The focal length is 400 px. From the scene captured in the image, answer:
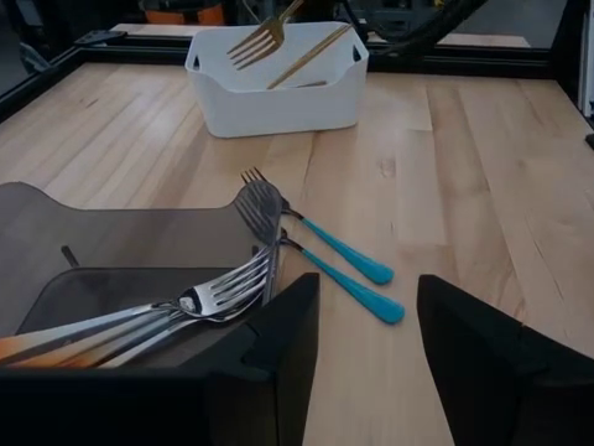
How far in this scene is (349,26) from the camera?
1.566ft

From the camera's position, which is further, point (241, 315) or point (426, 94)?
point (426, 94)

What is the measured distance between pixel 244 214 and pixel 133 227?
0.318ft

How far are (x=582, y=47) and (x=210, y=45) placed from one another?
18.56 inches

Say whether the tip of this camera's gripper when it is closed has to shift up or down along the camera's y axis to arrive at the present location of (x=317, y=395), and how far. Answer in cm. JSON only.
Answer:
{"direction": "down", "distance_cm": 8.5}

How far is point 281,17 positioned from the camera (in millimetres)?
470

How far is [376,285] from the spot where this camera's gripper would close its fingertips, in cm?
20.0

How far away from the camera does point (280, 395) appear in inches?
2.43

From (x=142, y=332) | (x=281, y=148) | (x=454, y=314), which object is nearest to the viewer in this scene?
(x=454, y=314)

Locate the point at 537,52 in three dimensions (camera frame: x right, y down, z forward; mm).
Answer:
(360, -256, 566)

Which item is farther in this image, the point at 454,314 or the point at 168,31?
the point at 168,31

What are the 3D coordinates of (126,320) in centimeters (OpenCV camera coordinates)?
(-10.8, 6.2, 26.7)

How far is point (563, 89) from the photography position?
528 mm

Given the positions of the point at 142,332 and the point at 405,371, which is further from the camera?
the point at 142,332

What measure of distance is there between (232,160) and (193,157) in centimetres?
4.2

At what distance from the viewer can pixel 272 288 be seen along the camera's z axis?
29.7 centimetres

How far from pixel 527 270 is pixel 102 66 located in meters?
0.652

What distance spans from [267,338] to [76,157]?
45.9cm

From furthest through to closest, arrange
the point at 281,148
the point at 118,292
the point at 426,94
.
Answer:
1. the point at 426,94
2. the point at 281,148
3. the point at 118,292

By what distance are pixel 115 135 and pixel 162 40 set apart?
266 millimetres

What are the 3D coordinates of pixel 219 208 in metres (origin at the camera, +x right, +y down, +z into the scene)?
(-0.070, -0.013, 0.377)

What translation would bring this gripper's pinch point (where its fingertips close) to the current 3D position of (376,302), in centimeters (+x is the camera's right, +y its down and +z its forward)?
(3.7, 3.7, 17.7)

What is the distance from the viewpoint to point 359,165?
1.372 ft

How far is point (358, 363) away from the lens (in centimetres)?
25.5

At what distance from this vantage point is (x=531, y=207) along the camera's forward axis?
355 millimetres

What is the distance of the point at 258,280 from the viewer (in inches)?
11.41

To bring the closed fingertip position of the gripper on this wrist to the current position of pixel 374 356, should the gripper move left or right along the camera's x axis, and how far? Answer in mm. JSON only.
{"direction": "right", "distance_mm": 30}
